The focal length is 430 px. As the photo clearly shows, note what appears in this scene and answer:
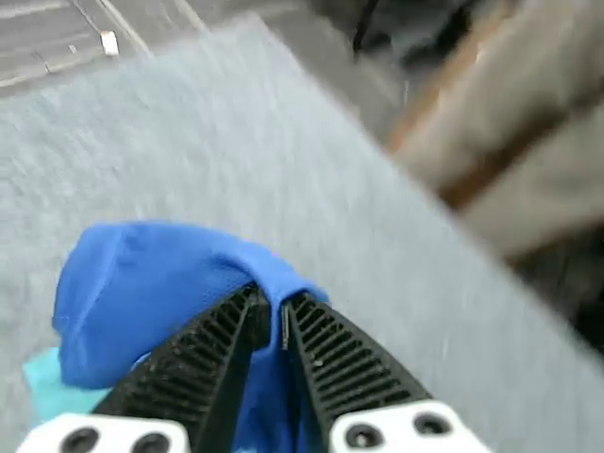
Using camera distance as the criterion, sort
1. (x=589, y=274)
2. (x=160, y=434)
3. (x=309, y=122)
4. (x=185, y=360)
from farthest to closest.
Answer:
(x=589, y=274)
(x=309, y=122)
(x=185, y=360)
(x=160, y=434)

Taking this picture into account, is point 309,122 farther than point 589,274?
No

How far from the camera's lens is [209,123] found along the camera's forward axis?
15.22 inches

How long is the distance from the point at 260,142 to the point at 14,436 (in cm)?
27.8

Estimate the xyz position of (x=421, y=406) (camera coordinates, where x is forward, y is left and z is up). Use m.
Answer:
(0.077, -0.023, -0.033)

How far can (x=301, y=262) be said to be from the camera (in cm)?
34.4

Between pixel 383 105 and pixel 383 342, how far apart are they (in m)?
1.30

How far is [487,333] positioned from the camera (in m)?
0.35

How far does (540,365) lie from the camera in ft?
1.13

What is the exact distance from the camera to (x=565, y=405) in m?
0.34

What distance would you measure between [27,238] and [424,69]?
159.9 cm

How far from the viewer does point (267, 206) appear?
1.185ft

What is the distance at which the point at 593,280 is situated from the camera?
51.56 inches

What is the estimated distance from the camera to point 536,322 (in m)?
0.36

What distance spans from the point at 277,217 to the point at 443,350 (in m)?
0.17

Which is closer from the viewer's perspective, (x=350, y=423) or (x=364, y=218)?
(x=350, y=423)

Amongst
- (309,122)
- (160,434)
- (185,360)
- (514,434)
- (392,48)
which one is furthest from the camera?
(392,48)

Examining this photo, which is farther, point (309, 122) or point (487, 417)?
point (309, 122)

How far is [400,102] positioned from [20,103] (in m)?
1.36

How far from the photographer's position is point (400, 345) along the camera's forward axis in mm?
330

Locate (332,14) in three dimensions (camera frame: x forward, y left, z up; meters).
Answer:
(1.657, -0.162, 0.790)

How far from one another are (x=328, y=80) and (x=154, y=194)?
128.6 cm

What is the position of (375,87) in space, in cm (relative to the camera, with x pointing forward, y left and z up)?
(153.4, -30.2, 47.4)
